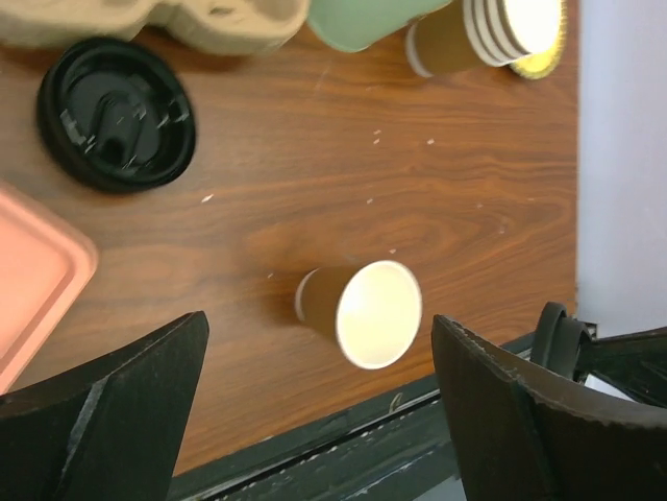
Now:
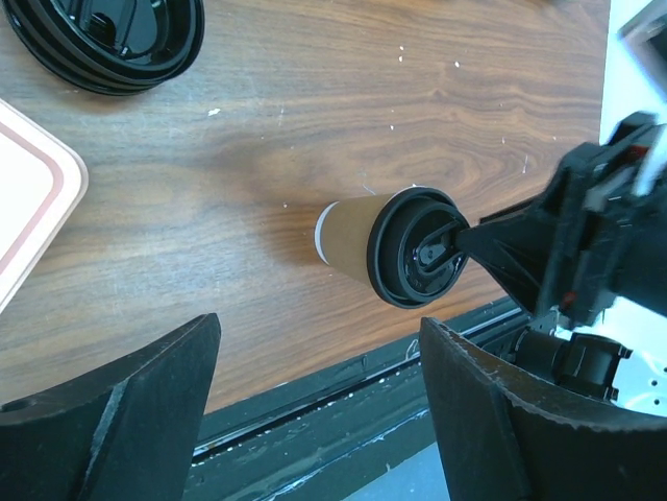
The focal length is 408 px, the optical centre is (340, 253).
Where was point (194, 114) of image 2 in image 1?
[189, 201]
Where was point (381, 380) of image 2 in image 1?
[365, 434]
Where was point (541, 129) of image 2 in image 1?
[517, 193]
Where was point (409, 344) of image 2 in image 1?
[392, 399]
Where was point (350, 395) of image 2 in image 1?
[333, 448]
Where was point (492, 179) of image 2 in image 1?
[470, 240]
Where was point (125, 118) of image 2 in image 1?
[131, 209]
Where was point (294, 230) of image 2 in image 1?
[278, 296]
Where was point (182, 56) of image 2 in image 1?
[178, 164]
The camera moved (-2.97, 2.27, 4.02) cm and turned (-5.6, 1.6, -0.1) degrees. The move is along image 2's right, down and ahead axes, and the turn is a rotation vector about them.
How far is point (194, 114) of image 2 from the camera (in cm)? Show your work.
In image 1: (189, 201)
Lens distortion: small
Corrected for the turn = (189, 201) rotated by (5.6, -1.6, 0.1) degrees = (173, 159)
Parallax in y = 159 - 114 = 45 px
Pixels from centre = 159 - 253 = -94 px
Depth = (focal length * move down - pixels from centre * move ahead) / parallax = (408 * 2.27 - (-94) * 4.02) / 45 = (926.16 - (-377.88)) / 45 = 1304.04 / 45 = 29.0 cm
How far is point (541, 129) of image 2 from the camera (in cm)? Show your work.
In image 1: (517, 193)
Lens distortion: small
Corrected for the turn = (517, 193) rotated by (5.6, -1.6, 0.1) degrees = (507, 153)
Parallax in x = 507 - 541 = -34 px
Pixels from centre = 507 - 340 = 167 px
Depth = (focal length * move right - pixels from centre * move ahead) / parallax = (408 * (-2.97) - 167 * 4.02) / (-34) = (-1211.76 - 671.34) / (-34) = -1883.1 / (-34) = 55.4 cm
